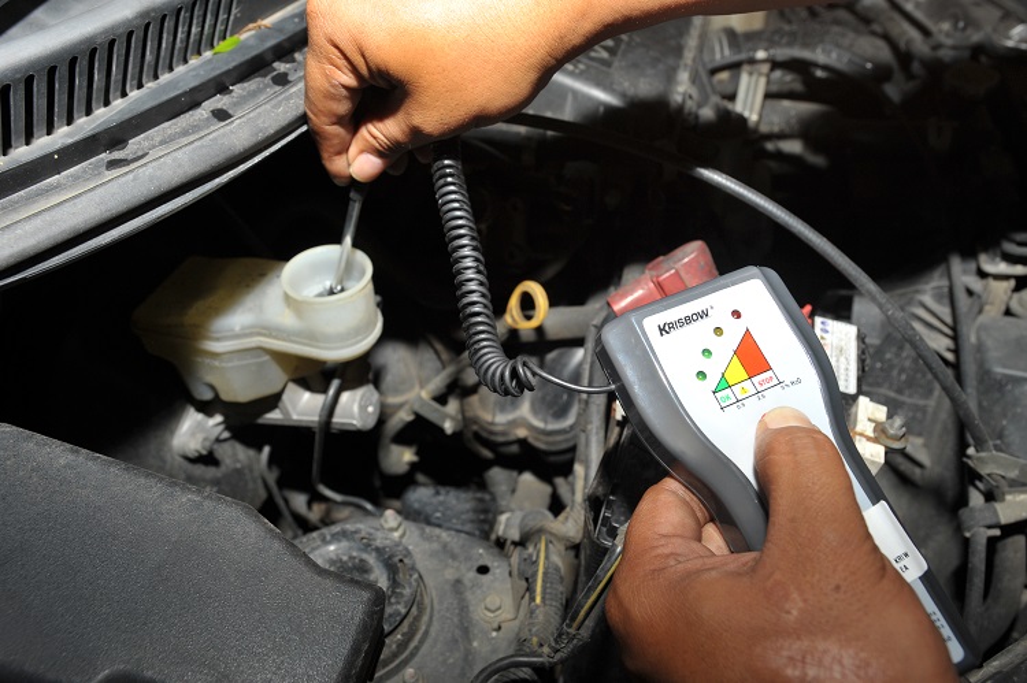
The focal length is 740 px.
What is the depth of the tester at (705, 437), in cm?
24.8
